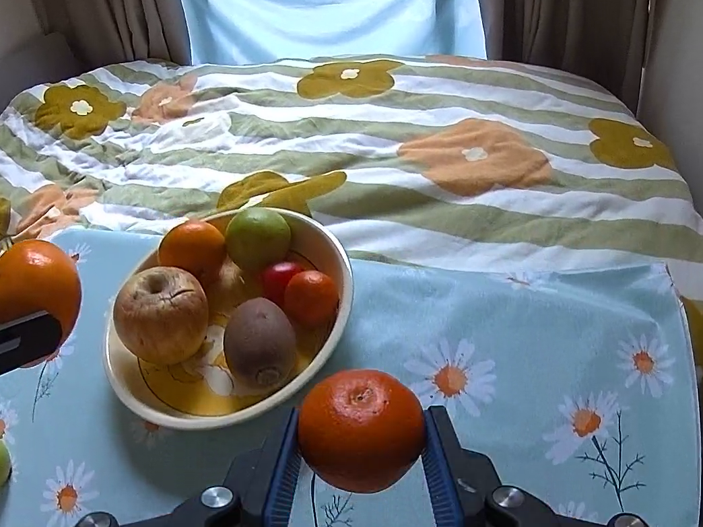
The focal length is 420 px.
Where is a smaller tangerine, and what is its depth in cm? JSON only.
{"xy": [361, 429], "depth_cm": 10.3}
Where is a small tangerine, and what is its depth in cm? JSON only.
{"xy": [311, 297], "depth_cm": 27.7}
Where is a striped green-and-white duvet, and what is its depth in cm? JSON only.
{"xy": [423, 158], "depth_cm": 71.8}
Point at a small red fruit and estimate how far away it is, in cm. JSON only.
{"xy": [282, 278], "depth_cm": 29.9}
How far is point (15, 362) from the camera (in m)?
0.117
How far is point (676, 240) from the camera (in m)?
0.505
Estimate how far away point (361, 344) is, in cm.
29.4
